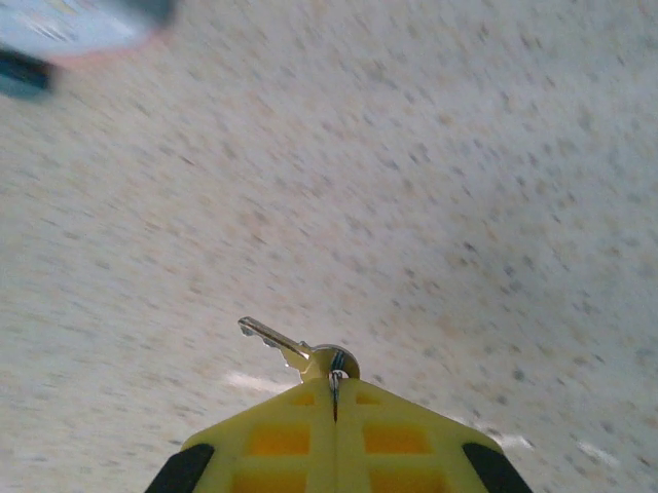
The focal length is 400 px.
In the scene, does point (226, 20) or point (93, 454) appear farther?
point (93, 454)

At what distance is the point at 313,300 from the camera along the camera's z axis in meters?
0.152

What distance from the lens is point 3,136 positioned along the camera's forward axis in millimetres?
207

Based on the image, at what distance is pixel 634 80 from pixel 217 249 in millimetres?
150

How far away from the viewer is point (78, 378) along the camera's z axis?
0.202m

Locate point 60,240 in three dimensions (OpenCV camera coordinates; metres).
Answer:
(-0.135, -0.005, 0.199)

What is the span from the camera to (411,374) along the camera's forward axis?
141 mm

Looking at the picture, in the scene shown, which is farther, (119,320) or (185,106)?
(119,320)

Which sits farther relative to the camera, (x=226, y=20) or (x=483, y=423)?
(x=226, y=20)

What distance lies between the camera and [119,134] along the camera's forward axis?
180 mm

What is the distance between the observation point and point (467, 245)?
13.2 cm

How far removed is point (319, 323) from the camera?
0.152 meters

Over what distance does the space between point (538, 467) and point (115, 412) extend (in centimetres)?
18.4

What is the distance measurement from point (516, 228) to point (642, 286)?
38mm

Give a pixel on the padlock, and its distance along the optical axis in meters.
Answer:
(72,25), 0.151 meters

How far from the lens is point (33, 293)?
209mm

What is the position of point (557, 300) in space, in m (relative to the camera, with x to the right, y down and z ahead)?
(0.070, 0.015, 0.123)

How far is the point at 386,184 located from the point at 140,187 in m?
0.111

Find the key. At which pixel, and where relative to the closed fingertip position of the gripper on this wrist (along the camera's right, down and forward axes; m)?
(298, 354), offset (-0.009, -0.009, 0.006)
